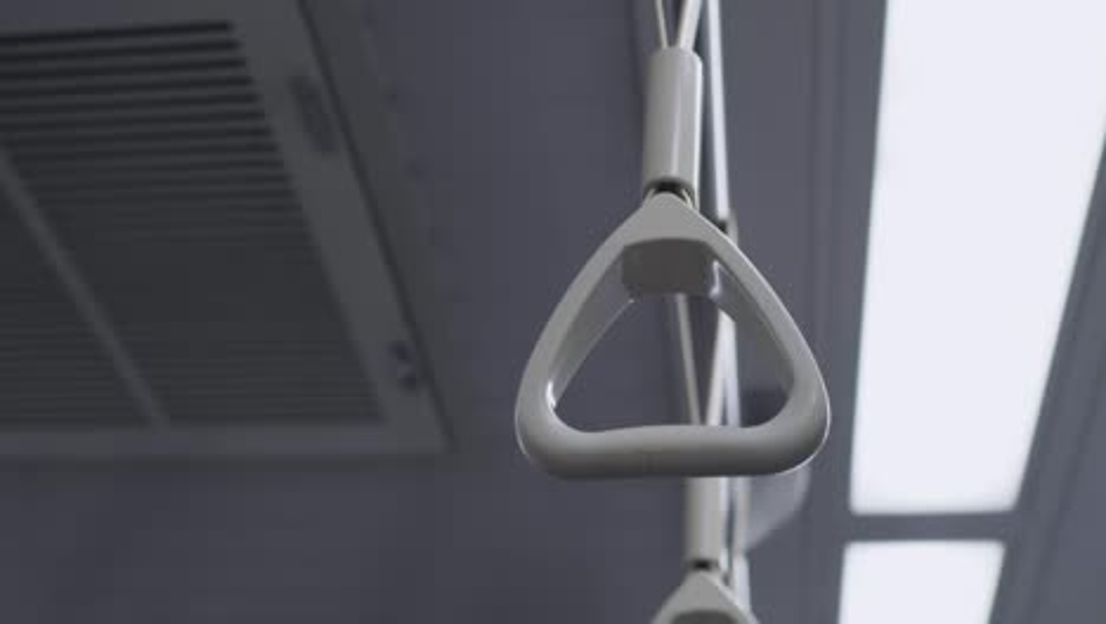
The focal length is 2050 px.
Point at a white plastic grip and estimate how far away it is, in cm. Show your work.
Position in the image: (655, 273)
Opposite edges: (542, 332), (825, 393)
Span in the image = sqrt((825 - 542)^2 + (393 - 332)^2) = 289 px
Actual span: about 12.3 cm
Distance = focal length * actual span / span in the image = 2050 * 12.3 / 289 = 87.2 cm
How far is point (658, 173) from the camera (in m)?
0.93
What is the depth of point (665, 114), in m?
0.96
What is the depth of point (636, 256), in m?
0.90
